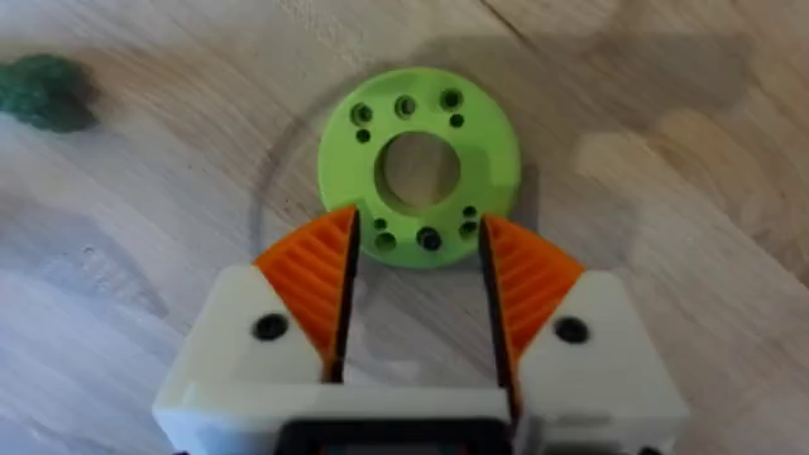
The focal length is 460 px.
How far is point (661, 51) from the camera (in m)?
0.210
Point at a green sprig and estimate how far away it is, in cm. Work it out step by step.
Position in the image: (48, 91)
Endpoints: (48, 54), (48, 129)
Span in the image = 129 - 54 = 75 px
Actual span: about 3.4 cm
Distance = focal length * actual span / span in the image = 460 * 3.4 / 75 = 20.9 cm
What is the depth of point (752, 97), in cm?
21.2
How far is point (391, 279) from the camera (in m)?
0.243
